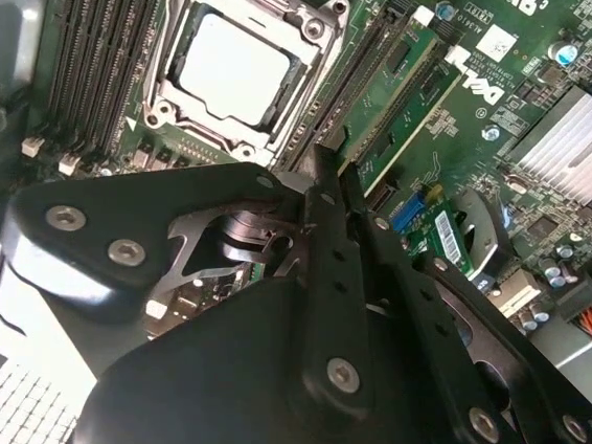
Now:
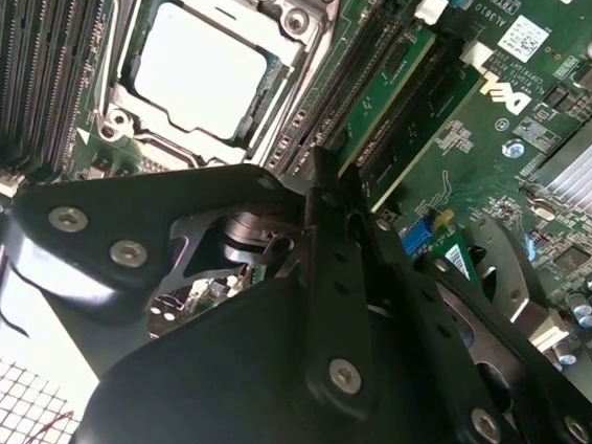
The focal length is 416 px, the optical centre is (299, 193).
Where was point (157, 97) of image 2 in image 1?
[197, 91]
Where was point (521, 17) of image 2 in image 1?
[494, 26]
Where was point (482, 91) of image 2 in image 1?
[464, 85]
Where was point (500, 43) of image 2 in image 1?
[478, 46]
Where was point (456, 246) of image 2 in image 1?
[443, 212]
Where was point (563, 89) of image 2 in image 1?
[529, 84]
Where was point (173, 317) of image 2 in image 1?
[201, 283]
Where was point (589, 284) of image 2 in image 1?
[558, 250]
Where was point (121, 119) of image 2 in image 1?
[166, 109]
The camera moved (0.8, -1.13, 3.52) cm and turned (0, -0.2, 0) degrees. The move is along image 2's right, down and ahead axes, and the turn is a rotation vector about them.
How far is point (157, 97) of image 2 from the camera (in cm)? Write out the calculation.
In image 1: (197, 91)
Lens distortion: small
With the camera's turn undone = (197, 91) rotated by (0, 0.2, 0) degrees = (199, 91)
Shift in x = 199 - 157 = 42 px
Pixels from centre = 199 - 299 = -100 px
Depth = (focal length * move right - pixels from centre * move ahead) / shift = (416 * 0.8 - (-100) * 3.52) / 42 = (332.8 - (-352)) / 42 = 684.8 / 42 = 16.3 cm
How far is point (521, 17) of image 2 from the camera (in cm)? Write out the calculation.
In image 1: (494, 26)
Lens distortion: small
With the camera's turn undone = (494, 26) rotated by (0, 0.2, 0) degrees = (496, 26)
Shift in x = 496 - 521 = -25 px
Pixels from centre = 496 - 299 = 197 px
Depth = (focal length * move right - pixels from centre * move ahead) / shift = (416 * 0.8 - 197 * 3.52) / (-25) = (332.8 - 693.44) / (-25) = -360.64 / (-25) = 14.4 cm
